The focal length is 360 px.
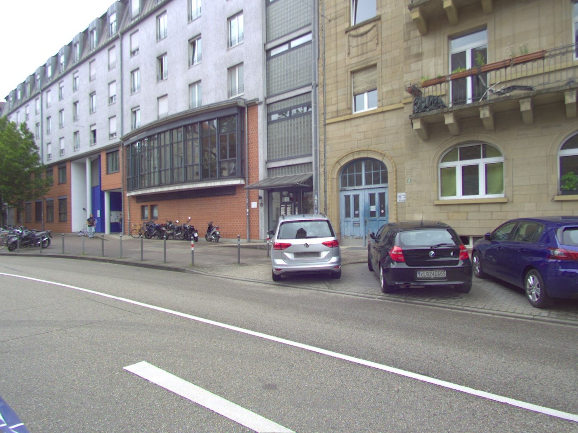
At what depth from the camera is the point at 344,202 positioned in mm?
15825

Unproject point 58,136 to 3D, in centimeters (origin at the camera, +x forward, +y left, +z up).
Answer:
(3587, 2362, 799)

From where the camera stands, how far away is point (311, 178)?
1671 cm

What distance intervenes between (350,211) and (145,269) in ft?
31.1

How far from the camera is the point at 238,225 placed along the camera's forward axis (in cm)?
1948

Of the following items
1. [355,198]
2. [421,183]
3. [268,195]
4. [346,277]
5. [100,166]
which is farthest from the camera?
[100,166]

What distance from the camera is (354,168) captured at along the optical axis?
694 inches

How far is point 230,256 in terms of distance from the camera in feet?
46.1

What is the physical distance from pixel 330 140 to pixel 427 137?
14.3 ft

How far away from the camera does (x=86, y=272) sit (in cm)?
1132

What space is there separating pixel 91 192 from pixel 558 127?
34150 mm

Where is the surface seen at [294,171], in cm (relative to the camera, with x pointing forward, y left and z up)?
(1773, -23, 217)

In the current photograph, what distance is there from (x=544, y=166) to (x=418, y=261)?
6.89 metres

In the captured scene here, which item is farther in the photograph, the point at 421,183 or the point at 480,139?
the point at 421,183

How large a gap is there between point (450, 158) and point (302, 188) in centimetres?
663

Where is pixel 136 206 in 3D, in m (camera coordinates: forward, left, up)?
(26.13, 11.24, 0.71)

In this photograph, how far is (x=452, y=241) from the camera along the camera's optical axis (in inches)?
273

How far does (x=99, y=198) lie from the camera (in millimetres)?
30826

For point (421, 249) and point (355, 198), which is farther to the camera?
point (355, 198)

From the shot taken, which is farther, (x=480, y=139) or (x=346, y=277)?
(x=480, y=139)

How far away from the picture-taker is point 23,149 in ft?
101

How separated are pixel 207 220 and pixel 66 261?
785 cm

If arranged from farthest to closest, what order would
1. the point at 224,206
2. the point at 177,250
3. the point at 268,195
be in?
the point at 224,206
the point at 268,195
the point at 177,250
